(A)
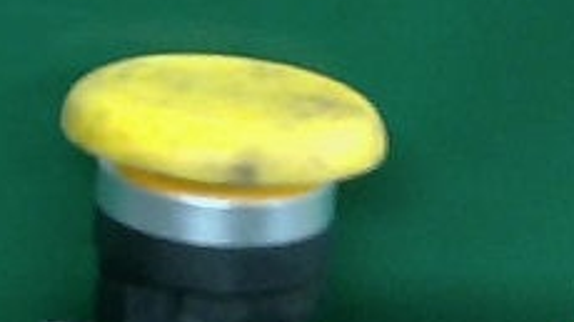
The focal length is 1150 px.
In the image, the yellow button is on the left.
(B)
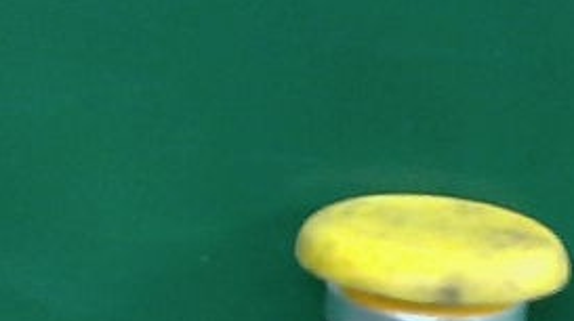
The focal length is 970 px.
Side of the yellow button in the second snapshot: right.
